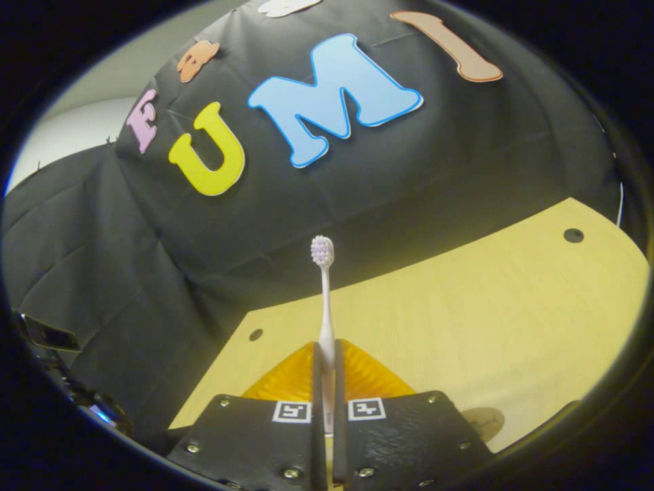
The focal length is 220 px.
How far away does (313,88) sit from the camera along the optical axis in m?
0.384

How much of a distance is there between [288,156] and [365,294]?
0.441 meters

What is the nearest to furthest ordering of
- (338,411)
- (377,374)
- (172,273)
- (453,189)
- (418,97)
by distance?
(338,411) → (377,374) → (418,97) → (453,189) → (172,273)

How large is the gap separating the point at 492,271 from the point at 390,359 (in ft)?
0.888

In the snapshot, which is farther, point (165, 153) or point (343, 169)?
point (165, 153)

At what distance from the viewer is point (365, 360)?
0.110 meters

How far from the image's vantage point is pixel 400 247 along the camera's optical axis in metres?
0.533

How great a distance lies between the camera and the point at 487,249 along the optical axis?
0.397 m

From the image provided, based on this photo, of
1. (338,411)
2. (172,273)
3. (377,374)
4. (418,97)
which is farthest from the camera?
(172,273)

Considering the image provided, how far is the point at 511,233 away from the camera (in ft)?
1.246

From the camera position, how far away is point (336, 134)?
44.3 cm

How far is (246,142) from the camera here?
52.7 centimetres

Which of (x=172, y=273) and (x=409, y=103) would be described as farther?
(x=172, y=273)

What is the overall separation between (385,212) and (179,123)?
2.556 ft

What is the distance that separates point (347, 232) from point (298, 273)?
9.02 inches

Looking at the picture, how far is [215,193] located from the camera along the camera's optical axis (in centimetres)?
63.2

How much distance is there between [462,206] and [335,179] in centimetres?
31.0

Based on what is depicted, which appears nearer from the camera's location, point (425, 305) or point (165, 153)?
point (425, 305)

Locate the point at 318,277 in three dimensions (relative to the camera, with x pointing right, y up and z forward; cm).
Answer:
(-2.6, -11.0, 66.4)

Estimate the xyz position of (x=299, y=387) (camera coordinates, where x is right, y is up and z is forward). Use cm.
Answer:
(-1.3, -7.5, 8.3)

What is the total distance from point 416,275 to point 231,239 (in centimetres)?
58.0

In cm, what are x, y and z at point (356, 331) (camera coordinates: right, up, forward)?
(6.1, -19.7, 41.2)

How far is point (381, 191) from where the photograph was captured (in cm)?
47.8
